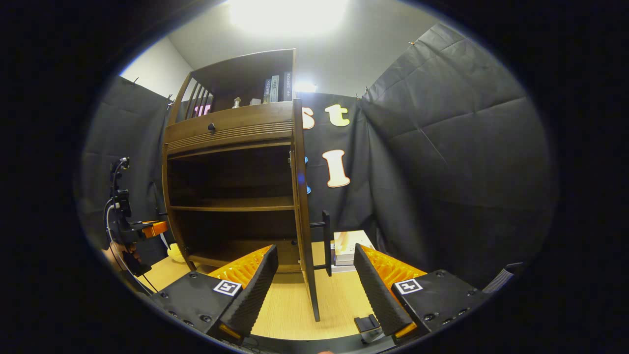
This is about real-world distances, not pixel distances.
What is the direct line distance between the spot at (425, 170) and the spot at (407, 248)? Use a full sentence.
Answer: distance from the spot at (425, 170) to the spot at (407, 248) is roughly 0.528 m
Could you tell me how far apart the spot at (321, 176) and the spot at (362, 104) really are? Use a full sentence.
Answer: The straight-line distance between the spot at (321, 176) and the spot at (362, 104) is 0.838 m.
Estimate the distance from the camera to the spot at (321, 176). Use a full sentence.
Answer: The depth of the spot at (321, 176) is 1.215 m.
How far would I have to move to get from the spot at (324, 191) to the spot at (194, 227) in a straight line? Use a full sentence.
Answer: The straight-line distance between the spot at (324, 191) and the spot at (194, 227) is 0.931 m.
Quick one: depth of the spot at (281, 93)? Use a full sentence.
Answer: The camera sees the spot at (281, 93) at a depth of 0.601 m.
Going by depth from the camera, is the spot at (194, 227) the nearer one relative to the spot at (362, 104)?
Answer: Yes
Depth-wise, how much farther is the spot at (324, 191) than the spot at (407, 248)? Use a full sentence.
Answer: In this image, the spot at (324, 191) is behind the spot at (407, 248) by roughly 0.457 m.
